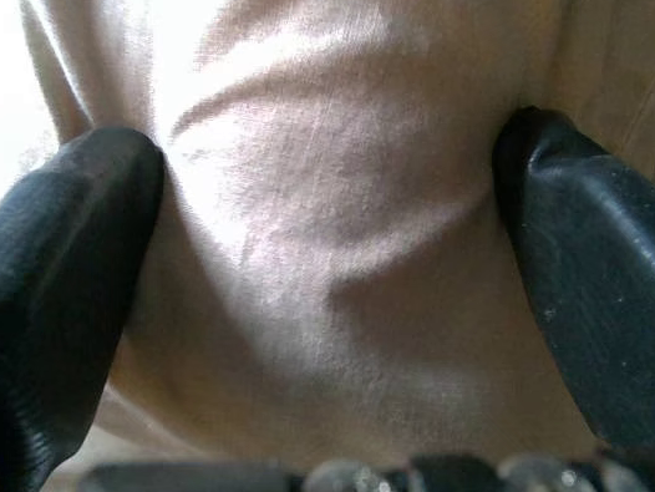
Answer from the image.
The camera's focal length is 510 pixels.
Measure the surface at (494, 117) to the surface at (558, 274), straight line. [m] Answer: Around 0.028 m
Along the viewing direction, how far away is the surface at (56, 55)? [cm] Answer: Around 8.5 cm
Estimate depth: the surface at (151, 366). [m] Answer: Around 0.089 m
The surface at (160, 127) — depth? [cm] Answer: Around 8.5 cm
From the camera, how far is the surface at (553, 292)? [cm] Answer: Around 7.6 cm
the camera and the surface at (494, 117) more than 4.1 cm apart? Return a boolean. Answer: True
